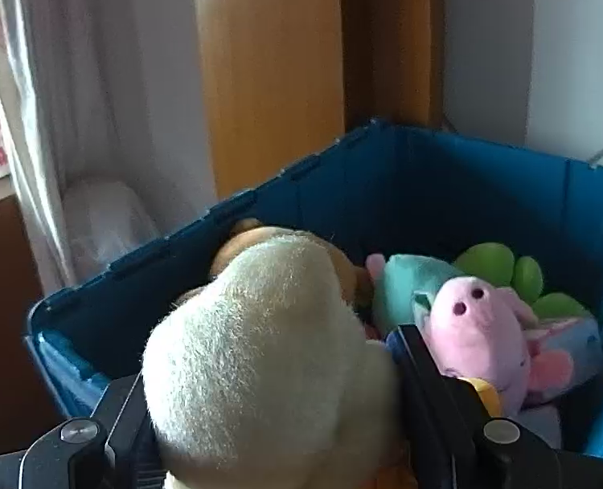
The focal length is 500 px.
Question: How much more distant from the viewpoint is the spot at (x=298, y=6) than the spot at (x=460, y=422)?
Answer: It's 58.8 cm deeper.

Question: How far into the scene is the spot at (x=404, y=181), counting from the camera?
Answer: 73.2 cm.

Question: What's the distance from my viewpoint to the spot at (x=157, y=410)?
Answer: The depth is 8.6 cm.

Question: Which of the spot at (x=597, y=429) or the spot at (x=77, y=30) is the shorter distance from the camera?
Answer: The closer one is the spot at (x=597, y=429).

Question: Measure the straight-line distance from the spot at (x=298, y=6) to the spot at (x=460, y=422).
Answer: About 70.3 cm.

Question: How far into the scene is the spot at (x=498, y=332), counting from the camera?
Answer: Approximately 27.1 cm.

